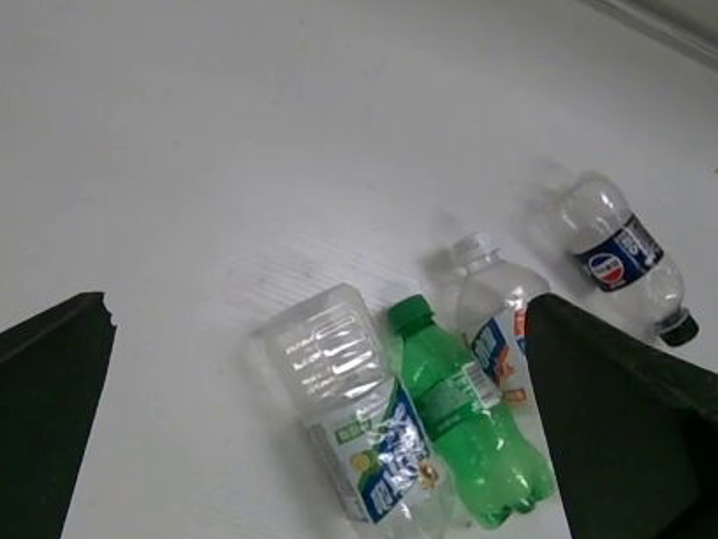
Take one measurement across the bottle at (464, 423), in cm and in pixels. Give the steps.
True size ~ 15.6 cm
Endpoints: (389, 311), (524, 511)
Size in the image = sqrt((524 - 389)**2 + (511 - 311)**2) = 241 px
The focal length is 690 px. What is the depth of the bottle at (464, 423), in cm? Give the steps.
Distance = focal length * true size / size in the image = 690 * 15.6 / 241 = 44.7 cm
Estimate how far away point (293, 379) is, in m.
0.421
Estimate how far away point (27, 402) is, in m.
0.111
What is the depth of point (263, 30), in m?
0.539
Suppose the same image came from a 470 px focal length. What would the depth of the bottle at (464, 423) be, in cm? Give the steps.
Distance = focal length * true size / size in the image = 470 * 15.6 / 241 = 30.4 cm
